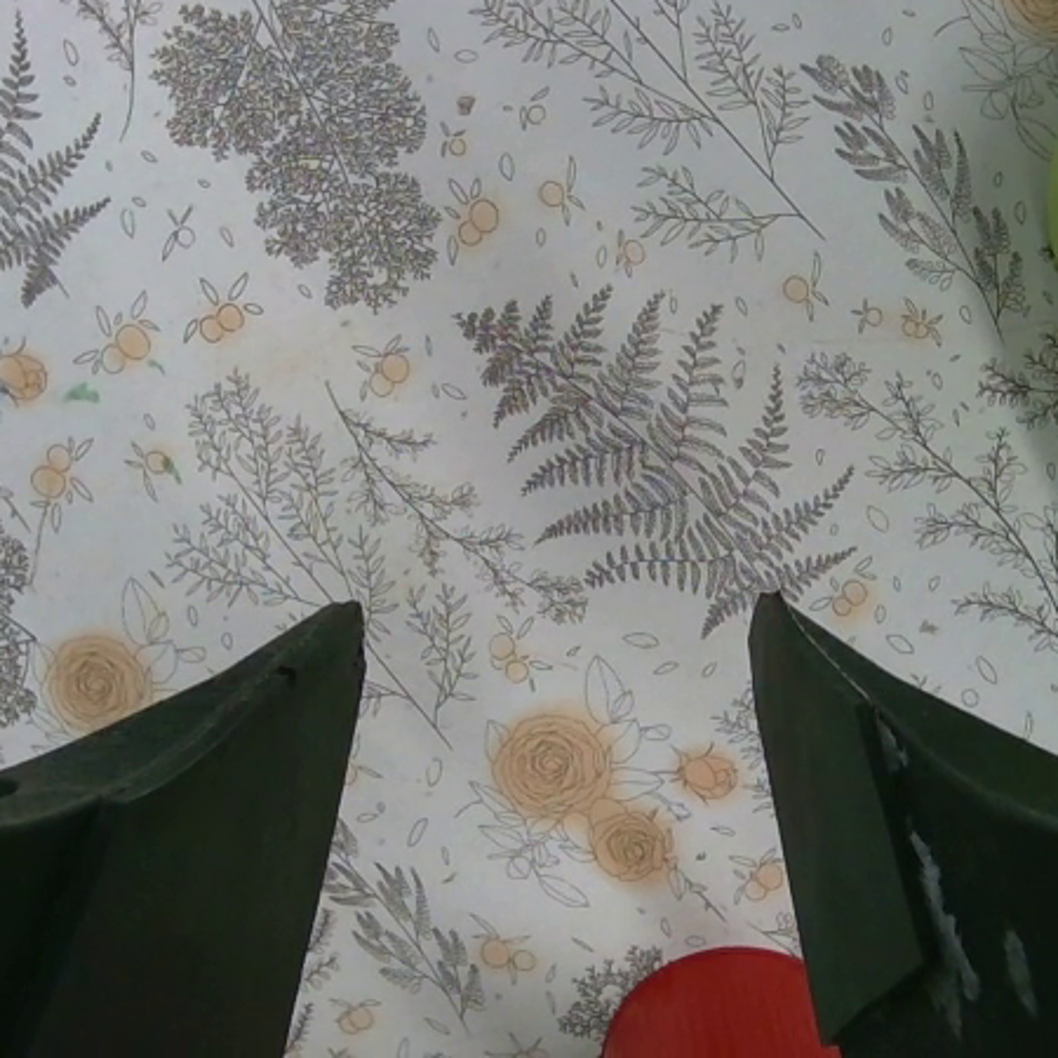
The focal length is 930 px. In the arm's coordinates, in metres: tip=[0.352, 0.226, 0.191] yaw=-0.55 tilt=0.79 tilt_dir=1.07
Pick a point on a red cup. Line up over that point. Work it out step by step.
Red cup: pixel (722, 1000)
Where the gripper would land: (588, 515)
Gap right in the image ≈ 0.048 m
Gap up in the image ≈ -0.169 m
Image right, in the arm's axes = (cos(yaw), sin(yaw)) = (cos(-0.55), sin(-0.55)) = (0.853, -0.523)
Image up, in the arm's axes = (-sin(yaw), cos(yaw)) = (0.523, 0.853)
Move = gap right × image right + gap up × image up = 0.048 × (0.853, -0.523) + (-0.169) × (0.523, 0.853) = (-0.047, -0.169) m
New position = tip + move = (0.352, 0.226) + (-0.047, -0.169) = (0.305, 0.057) m
Length of the move = √((-0.047)² + (-0.169)²) = 0.175 m
Lined up to begin with (within 0.02 m)? 0.175 ≥ 0.02, so no
